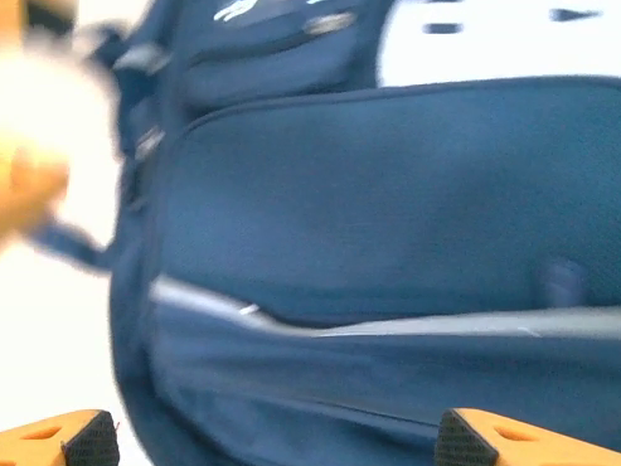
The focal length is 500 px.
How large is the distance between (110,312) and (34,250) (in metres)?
0.159

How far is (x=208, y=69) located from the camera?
308mm

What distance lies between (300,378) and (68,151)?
0.298 metres

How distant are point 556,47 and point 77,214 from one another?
333 millimetres

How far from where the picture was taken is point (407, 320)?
8.52 inches

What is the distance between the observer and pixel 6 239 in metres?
0.127

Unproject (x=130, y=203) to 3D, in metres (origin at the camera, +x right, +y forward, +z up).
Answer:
(-0.102, 0.276, 0.017)

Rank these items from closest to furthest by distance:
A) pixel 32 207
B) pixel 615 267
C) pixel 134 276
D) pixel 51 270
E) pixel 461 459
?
pixel 461 459 < pixel 32 207 < pixel 615 267 < pixel 134 276 < pixel 51 270

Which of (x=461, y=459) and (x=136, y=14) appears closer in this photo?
(x=461, y=459)

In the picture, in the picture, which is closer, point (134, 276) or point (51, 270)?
point (134, 276)

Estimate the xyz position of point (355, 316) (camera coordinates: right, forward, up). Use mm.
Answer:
(20, 223, -38)

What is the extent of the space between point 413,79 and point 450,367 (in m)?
0.144

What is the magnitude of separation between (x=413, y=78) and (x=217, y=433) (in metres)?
0.201

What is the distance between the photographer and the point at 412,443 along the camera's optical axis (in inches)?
7.95

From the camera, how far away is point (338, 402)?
212 millimetres

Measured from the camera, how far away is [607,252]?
20.5 centimetres

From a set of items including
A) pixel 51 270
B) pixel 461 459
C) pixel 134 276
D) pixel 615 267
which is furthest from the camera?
pixel 51 270

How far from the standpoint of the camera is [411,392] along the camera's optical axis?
0.671ft

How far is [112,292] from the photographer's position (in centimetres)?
26.1

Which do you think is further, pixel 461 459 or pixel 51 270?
pixel 51 270

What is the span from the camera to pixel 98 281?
0.350m

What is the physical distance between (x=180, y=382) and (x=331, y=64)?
0.185m

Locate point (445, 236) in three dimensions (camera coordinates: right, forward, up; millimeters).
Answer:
(60, 229, -2)
